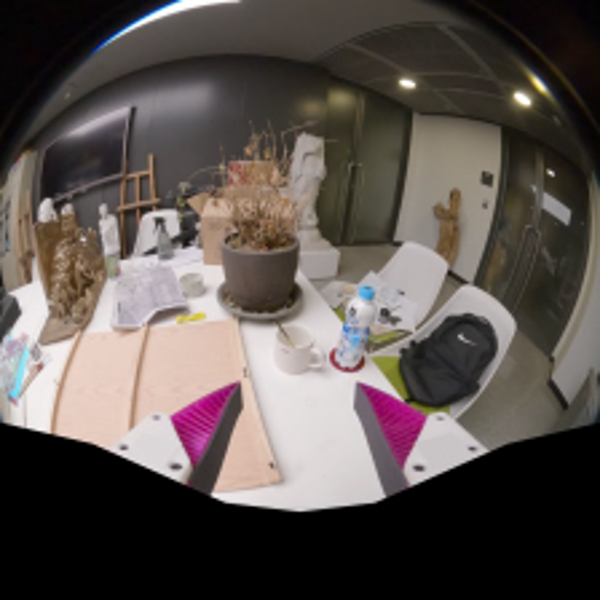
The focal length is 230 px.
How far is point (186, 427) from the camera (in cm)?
8.9
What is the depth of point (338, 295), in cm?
135.6
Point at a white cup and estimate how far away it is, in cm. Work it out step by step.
Location: (301, 357)
Opposite edges: (274, 349), (317, 349)
Span in the image = 317 - 274 = 43 px
Actual span ≈ 9.2 cm
Distance from the camera = focal length · actual span / span in the image = 230 · 9.2 / 43 = 49.2 cm
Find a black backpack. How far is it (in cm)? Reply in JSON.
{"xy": [445, 368], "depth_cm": 77.5}
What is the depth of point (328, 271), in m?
2.538
